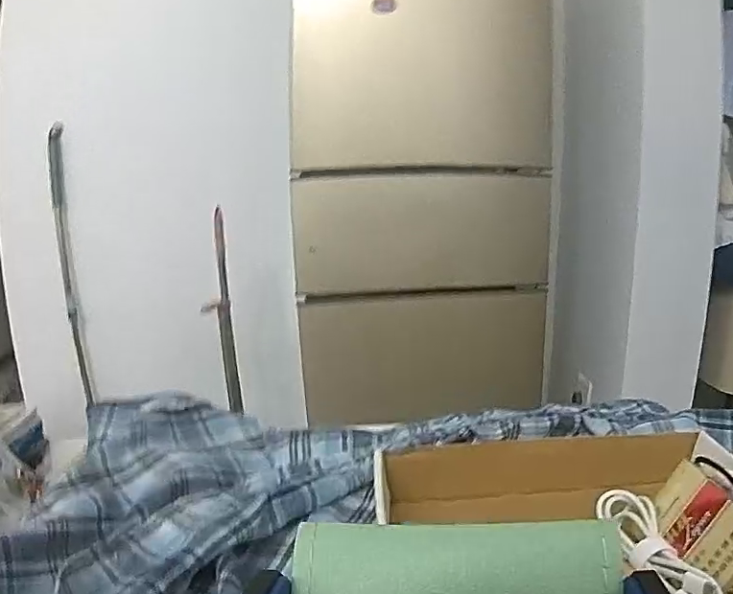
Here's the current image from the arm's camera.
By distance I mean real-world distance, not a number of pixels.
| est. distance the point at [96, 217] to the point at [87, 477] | 1.40 m |
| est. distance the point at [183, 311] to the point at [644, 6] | 1.45 m |
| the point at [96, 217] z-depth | 1.57 m |
